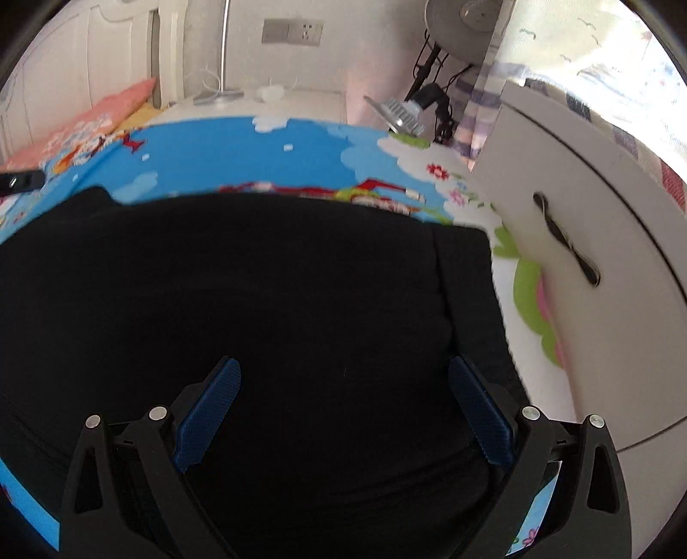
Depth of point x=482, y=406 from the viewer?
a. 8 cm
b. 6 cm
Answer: a
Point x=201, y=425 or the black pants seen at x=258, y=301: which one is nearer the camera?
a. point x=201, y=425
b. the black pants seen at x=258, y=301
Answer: a
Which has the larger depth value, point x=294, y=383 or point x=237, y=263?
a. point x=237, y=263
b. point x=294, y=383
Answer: a
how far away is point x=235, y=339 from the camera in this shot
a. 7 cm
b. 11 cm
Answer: b
